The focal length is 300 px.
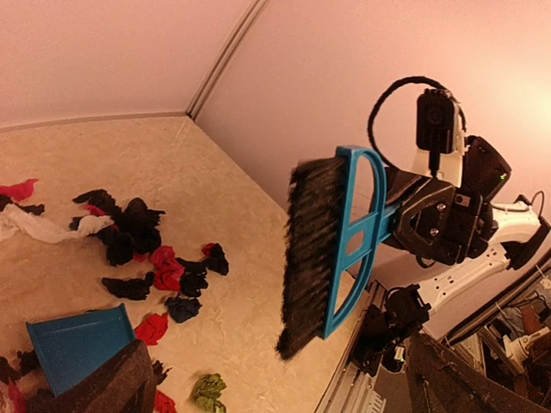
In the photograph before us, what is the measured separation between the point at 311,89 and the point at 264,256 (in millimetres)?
434

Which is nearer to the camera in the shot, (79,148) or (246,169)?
(79,148)

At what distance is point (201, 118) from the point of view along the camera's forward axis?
0.914 m

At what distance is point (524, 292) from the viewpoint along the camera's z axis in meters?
0.569

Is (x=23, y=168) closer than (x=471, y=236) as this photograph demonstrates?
No

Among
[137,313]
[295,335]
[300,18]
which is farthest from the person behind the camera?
[300,18]

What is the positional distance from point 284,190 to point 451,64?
54.4 centimetres

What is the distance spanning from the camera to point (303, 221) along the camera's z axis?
110 mm

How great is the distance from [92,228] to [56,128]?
275mm

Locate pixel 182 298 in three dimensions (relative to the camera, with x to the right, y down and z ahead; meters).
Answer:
(-0.134, 0.130, 0.406)

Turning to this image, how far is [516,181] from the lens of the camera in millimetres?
553

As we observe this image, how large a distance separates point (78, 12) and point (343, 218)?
57.5 cm

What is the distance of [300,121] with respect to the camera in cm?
76.7

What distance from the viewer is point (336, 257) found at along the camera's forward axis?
131mm

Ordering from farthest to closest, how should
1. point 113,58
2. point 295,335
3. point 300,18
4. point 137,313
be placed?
point 300,18, point 113,58, point 137,313, point 295,335

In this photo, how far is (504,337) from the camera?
1029mm

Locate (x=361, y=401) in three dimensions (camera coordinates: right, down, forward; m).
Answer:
(0.148, 0.340, 0.443)

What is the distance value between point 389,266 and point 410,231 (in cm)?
61.6

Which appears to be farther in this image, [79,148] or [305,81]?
[305,81]

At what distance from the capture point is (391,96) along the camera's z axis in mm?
646

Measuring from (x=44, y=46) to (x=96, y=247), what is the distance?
0.374 metres

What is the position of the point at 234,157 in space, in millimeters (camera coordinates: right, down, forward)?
(-123, -145, 887)

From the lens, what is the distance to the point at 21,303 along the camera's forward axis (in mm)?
259
